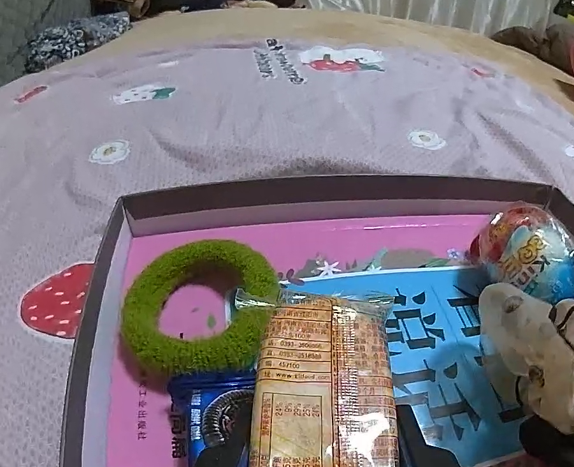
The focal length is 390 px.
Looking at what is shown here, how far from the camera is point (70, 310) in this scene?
19.1 cm

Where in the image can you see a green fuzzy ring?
(194, 316)

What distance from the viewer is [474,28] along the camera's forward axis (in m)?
2.248

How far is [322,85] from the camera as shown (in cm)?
43.9

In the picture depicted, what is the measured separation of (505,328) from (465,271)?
0.269 ft

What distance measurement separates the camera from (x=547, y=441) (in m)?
0.109

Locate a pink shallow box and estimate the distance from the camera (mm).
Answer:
[134, 406], 149 mm

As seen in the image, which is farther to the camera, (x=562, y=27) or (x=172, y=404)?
(x=562, y=27)

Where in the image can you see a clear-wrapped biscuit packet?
(322, 425)

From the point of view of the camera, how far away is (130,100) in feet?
1.318

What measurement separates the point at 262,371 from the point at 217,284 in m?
0.103

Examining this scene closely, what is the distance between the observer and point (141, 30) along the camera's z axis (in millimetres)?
1000

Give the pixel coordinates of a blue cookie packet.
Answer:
(210, 418)

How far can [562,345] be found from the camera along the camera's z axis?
0.112 metres

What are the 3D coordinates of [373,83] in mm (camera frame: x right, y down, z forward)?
(101, -189, 458)

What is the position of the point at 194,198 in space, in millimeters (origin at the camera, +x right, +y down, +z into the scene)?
(-54, -22, 228)

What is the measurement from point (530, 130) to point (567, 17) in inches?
109.74

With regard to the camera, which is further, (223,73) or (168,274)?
(223,73)

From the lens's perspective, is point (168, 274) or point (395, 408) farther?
point (168, 274)

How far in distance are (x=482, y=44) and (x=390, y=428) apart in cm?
130.0

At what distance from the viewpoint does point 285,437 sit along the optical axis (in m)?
0.089
